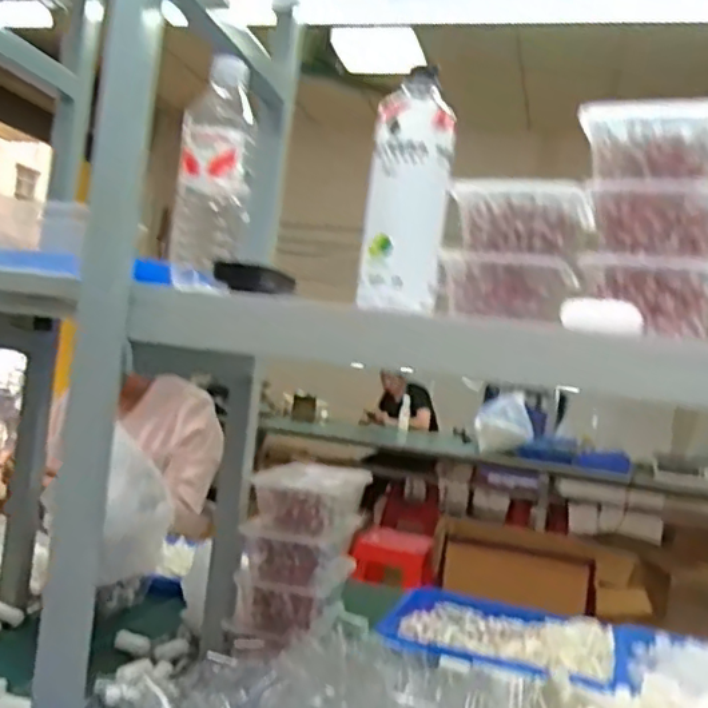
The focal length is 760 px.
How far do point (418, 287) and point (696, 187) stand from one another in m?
0.239

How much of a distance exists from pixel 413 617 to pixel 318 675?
0.391 m

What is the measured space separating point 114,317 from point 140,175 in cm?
13.5

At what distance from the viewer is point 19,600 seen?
983 millimetres

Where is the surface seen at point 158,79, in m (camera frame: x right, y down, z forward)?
(-0.173, -0.243, 0.670)

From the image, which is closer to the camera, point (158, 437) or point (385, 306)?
point (385, 306)

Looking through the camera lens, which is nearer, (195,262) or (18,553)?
(195,262)

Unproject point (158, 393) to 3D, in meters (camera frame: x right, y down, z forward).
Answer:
(-0.441, 0.089, 1.704)

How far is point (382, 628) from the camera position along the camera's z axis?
1.107m

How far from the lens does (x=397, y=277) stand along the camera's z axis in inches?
24.51

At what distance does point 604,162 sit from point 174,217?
1.294ft

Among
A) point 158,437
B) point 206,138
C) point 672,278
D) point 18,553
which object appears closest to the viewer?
point 672,278

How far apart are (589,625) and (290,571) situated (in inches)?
19.83

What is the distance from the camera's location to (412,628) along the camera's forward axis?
3.642 ft

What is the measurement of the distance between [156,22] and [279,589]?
2.112 feet

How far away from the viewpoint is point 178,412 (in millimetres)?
1672

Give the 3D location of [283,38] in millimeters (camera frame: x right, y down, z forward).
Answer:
(-90, -406, 970)

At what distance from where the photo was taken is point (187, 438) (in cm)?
161.5

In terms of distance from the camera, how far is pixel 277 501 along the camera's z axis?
3.075 ft

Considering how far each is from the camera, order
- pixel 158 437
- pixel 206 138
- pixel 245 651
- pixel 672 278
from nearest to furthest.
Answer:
1. pixel 672 278
2. pixel 206 138
3. pixel 245 651
4. pixel 158 437

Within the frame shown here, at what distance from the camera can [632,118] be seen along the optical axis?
2.029 ft

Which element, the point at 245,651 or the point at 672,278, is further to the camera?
the point at 245,651

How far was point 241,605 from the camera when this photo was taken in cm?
93.0
